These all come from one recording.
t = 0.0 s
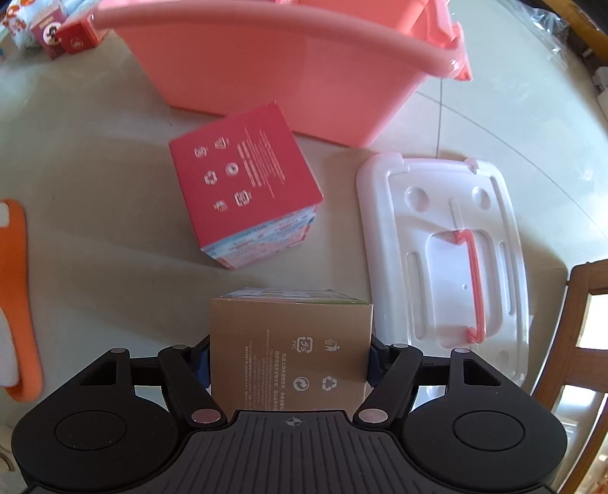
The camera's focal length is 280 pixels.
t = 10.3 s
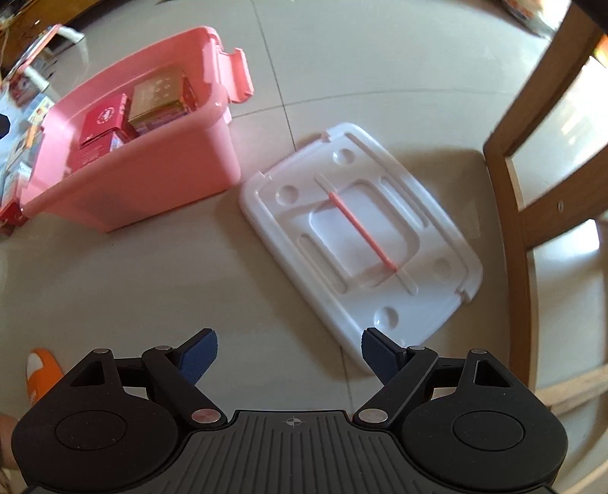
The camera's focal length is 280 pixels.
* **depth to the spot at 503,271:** 11.6 inches.
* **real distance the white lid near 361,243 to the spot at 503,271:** 8.0 inches.
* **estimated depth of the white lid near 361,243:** 12.1 inches.
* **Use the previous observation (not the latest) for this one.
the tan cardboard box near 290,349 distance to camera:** 4.0 inches.
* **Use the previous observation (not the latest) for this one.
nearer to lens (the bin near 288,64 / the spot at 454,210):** The bin near 288,64.
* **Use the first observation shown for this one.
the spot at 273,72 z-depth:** 6.8 inches.
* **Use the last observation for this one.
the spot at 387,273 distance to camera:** 11.7 inches.
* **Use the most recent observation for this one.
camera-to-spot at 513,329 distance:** 10.3 inches.
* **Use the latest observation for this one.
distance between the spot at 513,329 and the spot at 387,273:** 7.4 inches.
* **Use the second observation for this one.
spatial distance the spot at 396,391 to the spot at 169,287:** 12.9 inches.
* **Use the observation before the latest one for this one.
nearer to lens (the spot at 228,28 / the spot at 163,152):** The spot at 228,28.
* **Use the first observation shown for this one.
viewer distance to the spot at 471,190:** 9.9 inches.
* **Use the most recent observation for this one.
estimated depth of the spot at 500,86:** 14.2 inches.
